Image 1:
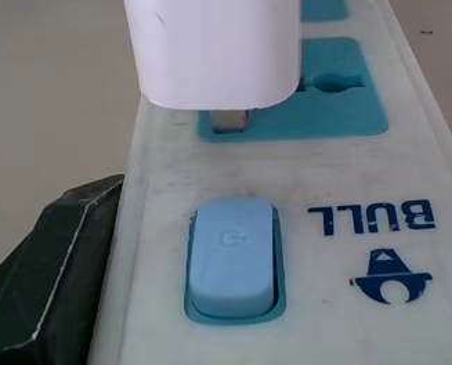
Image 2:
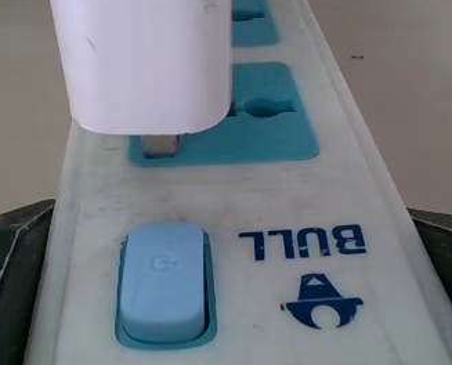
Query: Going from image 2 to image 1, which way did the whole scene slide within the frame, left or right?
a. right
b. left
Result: a
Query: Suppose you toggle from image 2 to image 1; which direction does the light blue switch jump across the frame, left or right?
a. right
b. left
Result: a
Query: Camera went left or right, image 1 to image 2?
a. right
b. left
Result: a
